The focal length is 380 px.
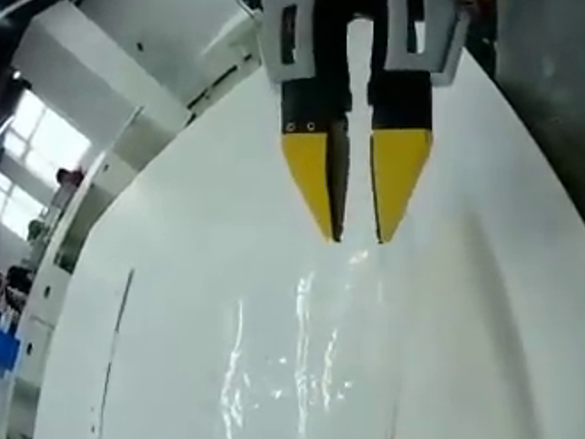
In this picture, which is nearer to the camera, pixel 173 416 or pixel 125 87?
pixel 173 416

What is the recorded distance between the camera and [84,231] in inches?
104.02

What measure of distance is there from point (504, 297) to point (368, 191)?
0.151 metres

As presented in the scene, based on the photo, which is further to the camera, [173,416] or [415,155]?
[173,416]

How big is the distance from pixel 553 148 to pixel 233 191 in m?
0.370

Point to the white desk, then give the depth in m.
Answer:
(160, 438), 0.314 m

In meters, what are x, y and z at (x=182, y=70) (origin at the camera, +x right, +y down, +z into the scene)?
(-1.392, -1.798, 4.157)

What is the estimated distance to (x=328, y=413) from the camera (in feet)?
0.685

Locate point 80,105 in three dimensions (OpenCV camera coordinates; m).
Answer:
(-2.264, -1.240, 3.363)

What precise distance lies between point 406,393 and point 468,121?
214 mm

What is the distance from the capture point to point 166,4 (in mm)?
3568

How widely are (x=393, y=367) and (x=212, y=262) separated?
0.265 metres

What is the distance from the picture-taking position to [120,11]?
3.571 metres

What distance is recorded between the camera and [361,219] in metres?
0.288

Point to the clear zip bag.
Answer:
[312,358]

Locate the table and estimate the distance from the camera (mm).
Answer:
(516, 331), 160 mm

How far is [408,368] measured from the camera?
19.1 centimetres

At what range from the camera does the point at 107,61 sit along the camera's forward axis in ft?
10.621

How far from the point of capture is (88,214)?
8.687 feet

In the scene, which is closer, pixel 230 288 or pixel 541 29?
pixel 541 29
